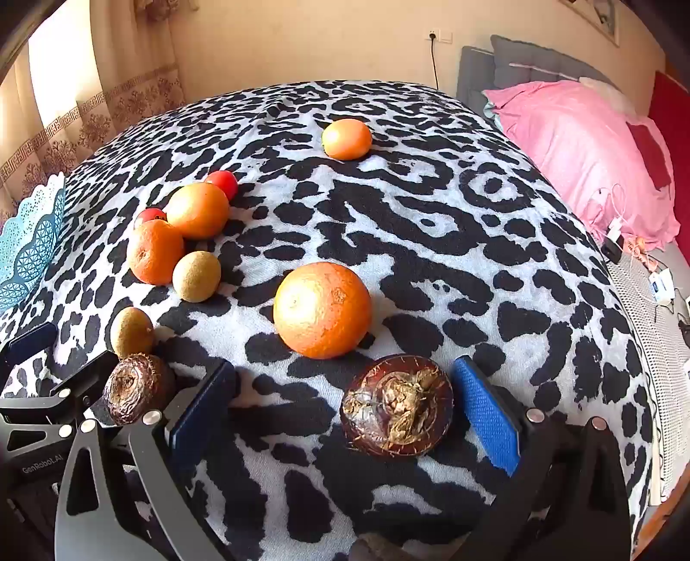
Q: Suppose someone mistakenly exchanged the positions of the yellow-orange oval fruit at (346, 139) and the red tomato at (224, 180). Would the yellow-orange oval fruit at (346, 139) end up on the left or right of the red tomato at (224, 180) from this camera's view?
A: Left.
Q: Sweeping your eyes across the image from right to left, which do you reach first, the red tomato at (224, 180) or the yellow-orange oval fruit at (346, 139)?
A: The yellow-orange oval fruit.
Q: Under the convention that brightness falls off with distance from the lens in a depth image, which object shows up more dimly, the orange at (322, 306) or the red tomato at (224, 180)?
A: The red tomato.
